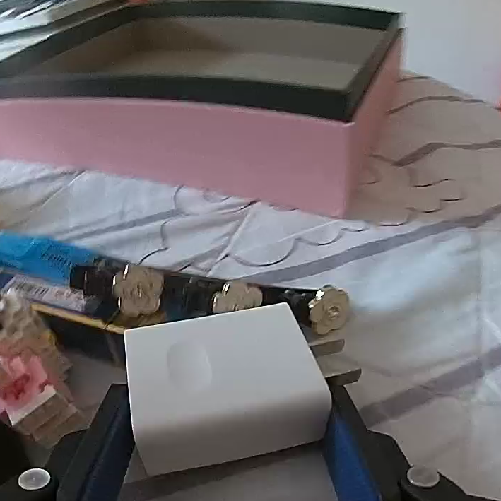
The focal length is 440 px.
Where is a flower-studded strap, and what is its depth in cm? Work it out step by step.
Location: (225, 297)
Endpoints: (70, 282), (348, 316)
Apparent span = √((348 − 70)² + (316 − 282)²) = 280 px
Real span ≈ 9.2 cm
Depth = focal length × real span / apparent span = 440 × 9.2 / 280 = 14.5 cm
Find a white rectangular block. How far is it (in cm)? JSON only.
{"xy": [220, 381], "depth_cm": 10.2}
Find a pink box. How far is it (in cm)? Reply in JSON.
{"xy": [164, 143], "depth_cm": 20.4}
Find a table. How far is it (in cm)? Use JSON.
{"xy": [480, 297], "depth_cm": 14.7}
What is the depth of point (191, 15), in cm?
36.9
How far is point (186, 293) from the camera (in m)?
0.139
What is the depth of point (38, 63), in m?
0.311
